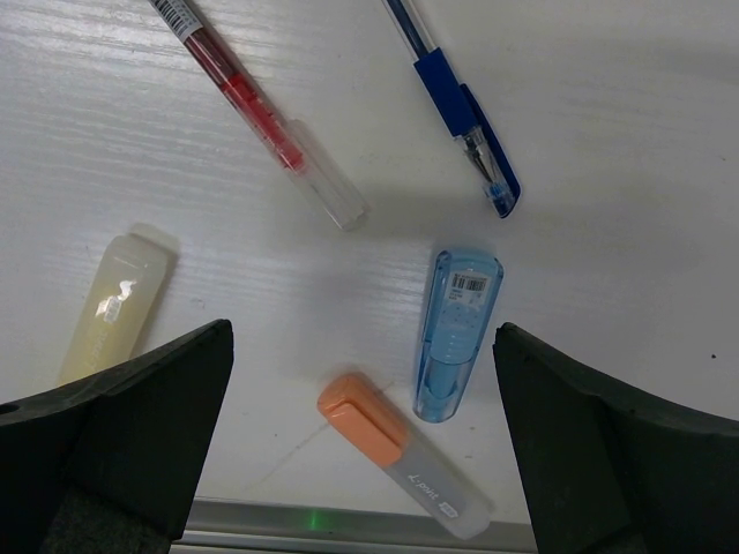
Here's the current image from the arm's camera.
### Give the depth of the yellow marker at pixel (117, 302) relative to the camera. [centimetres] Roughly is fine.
It's 18 cm away.

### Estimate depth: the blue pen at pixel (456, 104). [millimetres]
About 158 mm.

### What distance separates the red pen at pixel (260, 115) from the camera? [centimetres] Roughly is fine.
It's 16 cm away.

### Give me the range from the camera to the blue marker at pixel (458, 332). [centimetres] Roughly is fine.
It's roughly 19 cm from the lens.

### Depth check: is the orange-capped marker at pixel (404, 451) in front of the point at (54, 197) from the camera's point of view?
Nope.

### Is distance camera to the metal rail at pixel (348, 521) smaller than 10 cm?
Nope.

